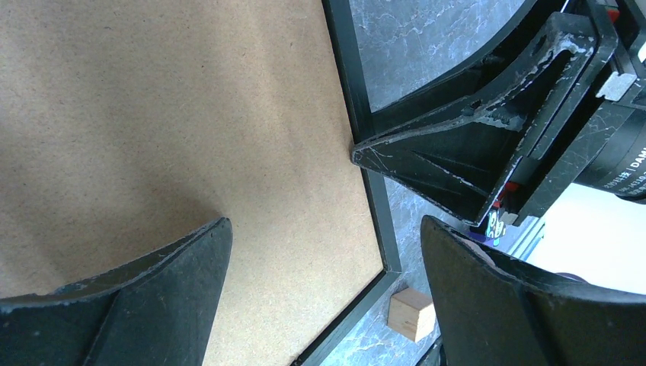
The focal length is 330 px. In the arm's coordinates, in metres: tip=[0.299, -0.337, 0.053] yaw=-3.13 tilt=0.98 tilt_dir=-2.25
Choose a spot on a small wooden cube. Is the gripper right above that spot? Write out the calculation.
Small wooden cube: pixel (411, 313)
Going straight down, the gripper lands at: (277, 210)
Error right in the picture ≈ 0.123 m
Error up in the picture ≈ -0.110 m
Picture right, in the arm's axes = (cos(yaw), sin(yaw)) = (cos(-3.13), sin(-3.13)) = (-1.000, -0.012)
Picture up, in the arm's axes = (-sin(yaw), cos(yaw)) = (0.012, -1.000)
Move = error right · picture right + error up · picture up = 0.123 · (-1.000, -0.012) + (-0.110) · (0.012, -1.000) = (-0.124, 0.109) m
New position = tip + move = (0.299, -0.337) + (-0.124, 0.109) = (0.175, -0.228) m
Distance to move = √((-0.124)² + 0.109²) = 0.165 m
Lined up (within 0.02 m)? 0.165 ≥ 0.02, so no
